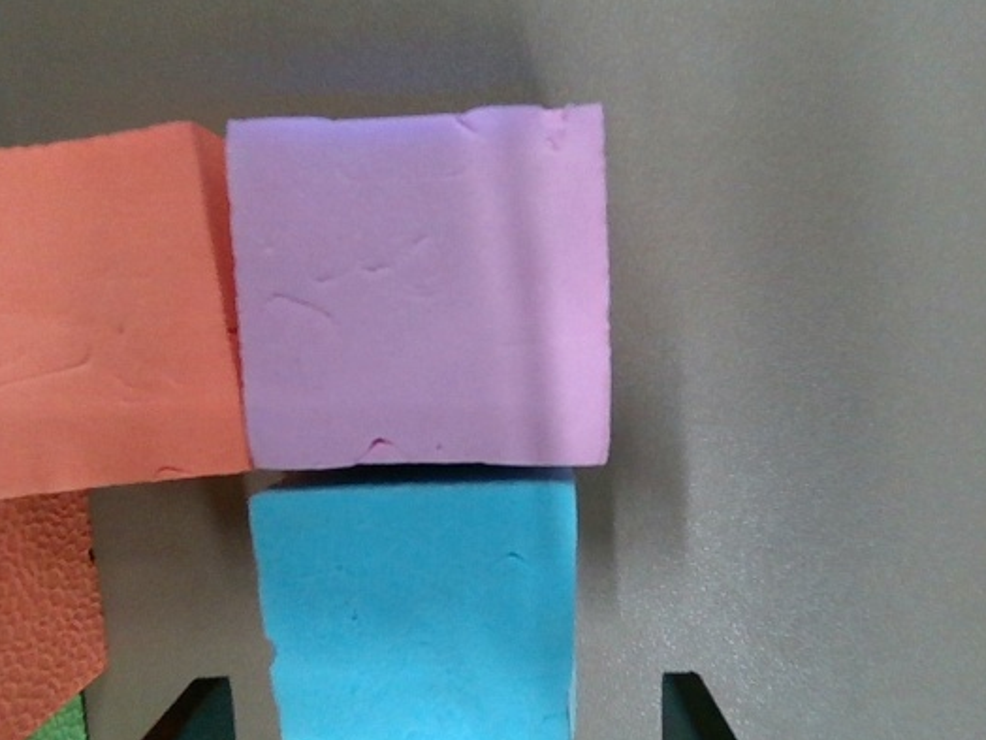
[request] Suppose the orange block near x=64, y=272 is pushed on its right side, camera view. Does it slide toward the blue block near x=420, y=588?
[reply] no
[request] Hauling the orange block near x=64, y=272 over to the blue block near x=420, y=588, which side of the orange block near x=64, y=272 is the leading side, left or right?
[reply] right
